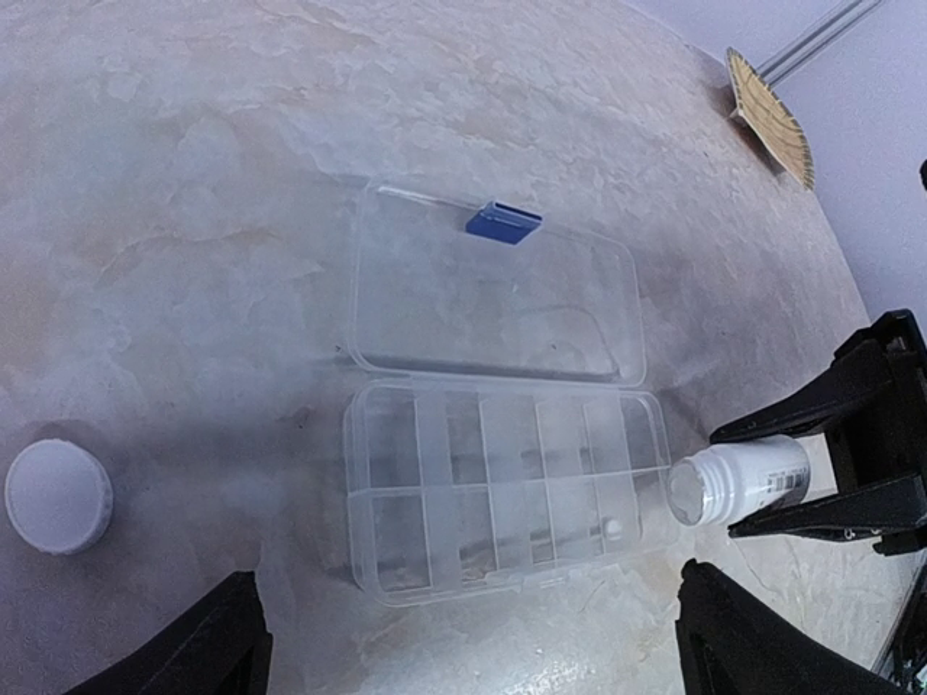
Prompt: Looking at this image, is the white cap at pixel 60,491 placed to the right or the left of the bottle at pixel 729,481?
Response: Left

Prompt: To increase the distance from the white cap at pixel 60,491, which vertical direction in the image should the gripper take?
Response: Down

Prompt: From the camera's point of view, does the bottle need to move closer or farther to get to the white cap at pixel 60,491?
Response: Closer

